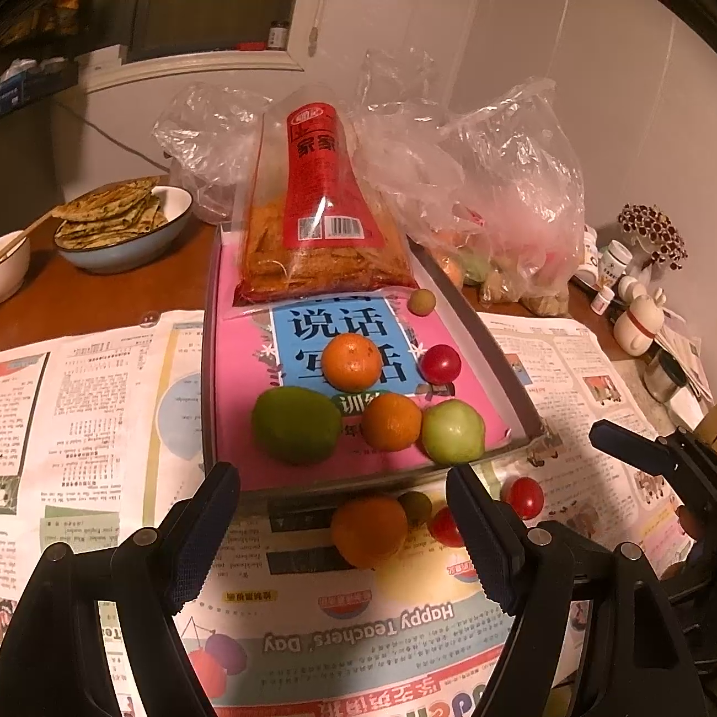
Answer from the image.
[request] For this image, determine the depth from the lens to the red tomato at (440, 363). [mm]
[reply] Approximately 252 mm
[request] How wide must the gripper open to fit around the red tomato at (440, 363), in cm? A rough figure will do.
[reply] Approximately 3 cm
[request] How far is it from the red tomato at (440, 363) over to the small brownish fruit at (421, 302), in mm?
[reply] Approximately 84 mm
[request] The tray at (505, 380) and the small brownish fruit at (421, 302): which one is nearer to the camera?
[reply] The tray
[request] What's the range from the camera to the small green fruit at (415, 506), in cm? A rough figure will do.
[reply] Approximately 19 cm
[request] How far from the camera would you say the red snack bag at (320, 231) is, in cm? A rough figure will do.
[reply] Approximately 28 cm
